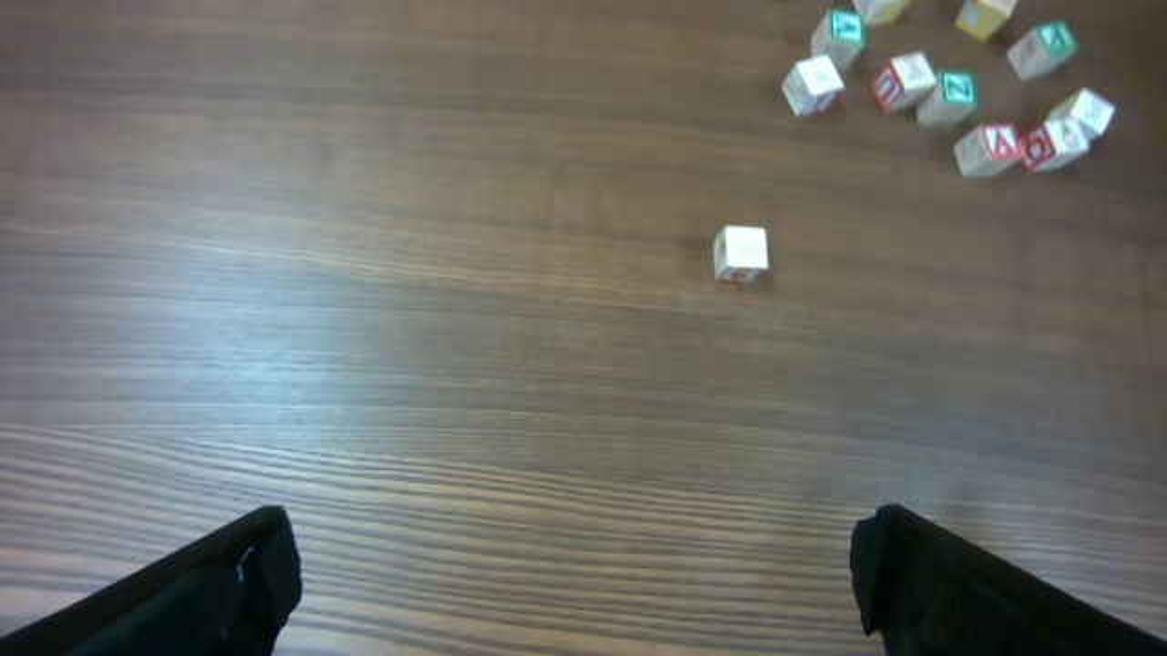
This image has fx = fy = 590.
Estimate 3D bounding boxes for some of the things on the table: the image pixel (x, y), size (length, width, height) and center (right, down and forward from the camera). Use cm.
- white letter cube: [739, 252]; [3.1, 3.1, 3.1]; [11.0, -4.9, 42.5] cm
- white letter cube: [812, 84]; [3.5, 3.1, 3.1]; [18.0, -18.9, 46.8] cm
- white letter cube: [989, 150]; [3.4, 3.2, 3.0]; [32.1, -14.0, 46.9] cm
- white letter cube: [954, 97]; [3.3, 3.2, 3.0]; [29.3, -18.5, 47.8] cm
- white letter cube: [907, 79]; [3.6, 3.2, 3.0]; [25.8, -19.8, 47.8] cm

